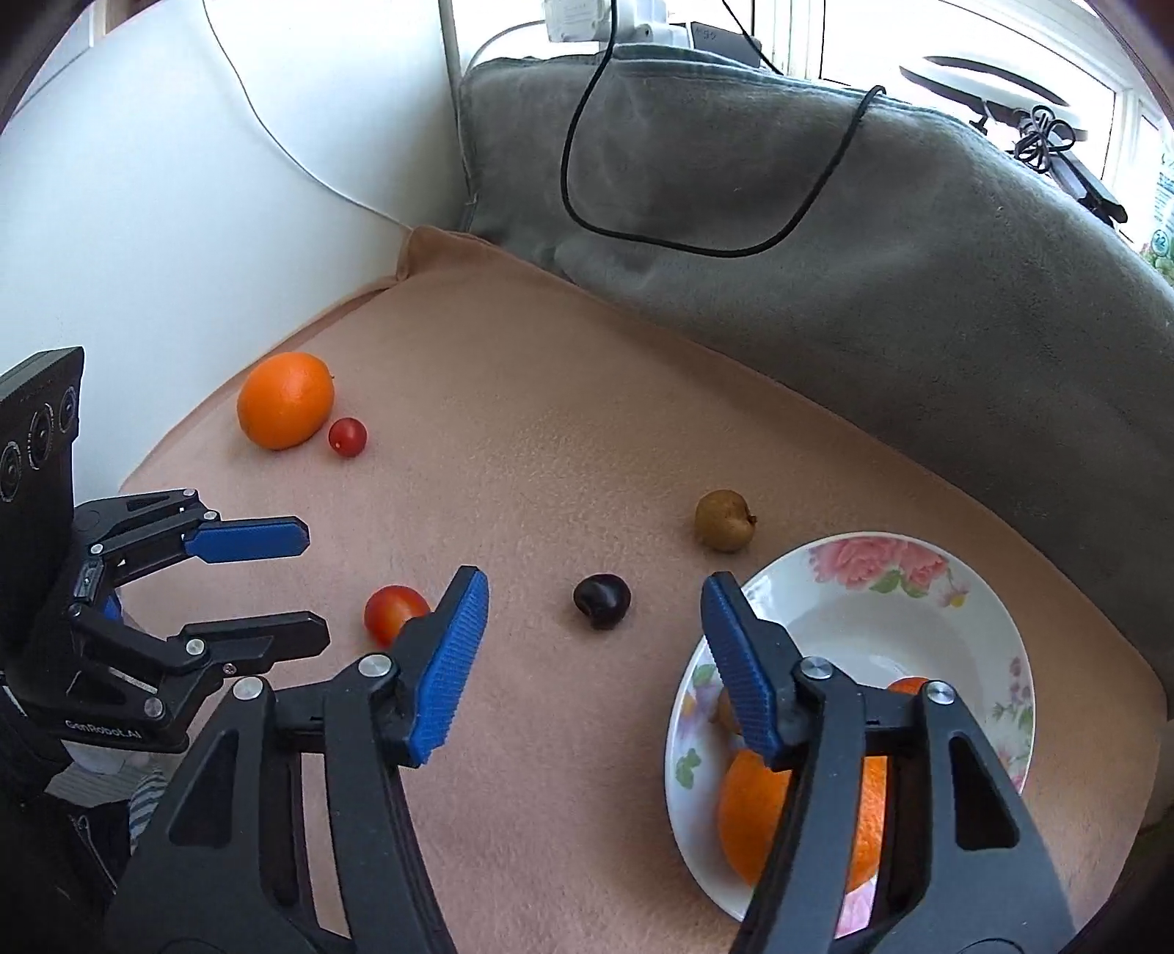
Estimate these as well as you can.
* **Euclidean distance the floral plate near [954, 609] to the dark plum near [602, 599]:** 16.8 cm
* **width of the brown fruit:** 2.9 cm
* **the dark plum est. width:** 2.3 cm
